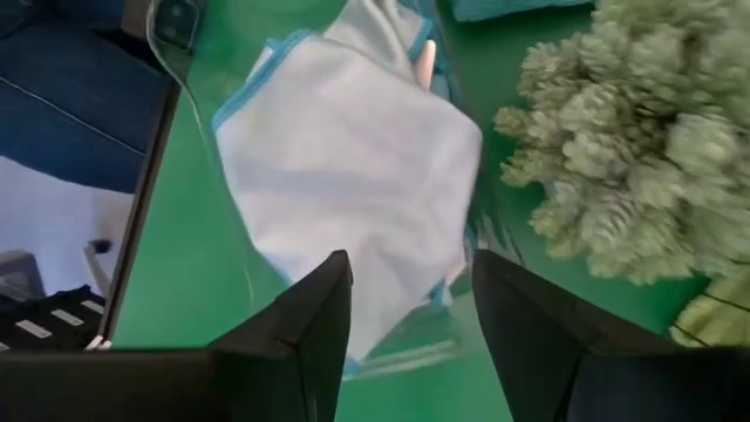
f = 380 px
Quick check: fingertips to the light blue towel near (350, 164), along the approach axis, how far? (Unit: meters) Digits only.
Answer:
0.099
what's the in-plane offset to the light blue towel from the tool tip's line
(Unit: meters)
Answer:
left 0.023; up 0.009
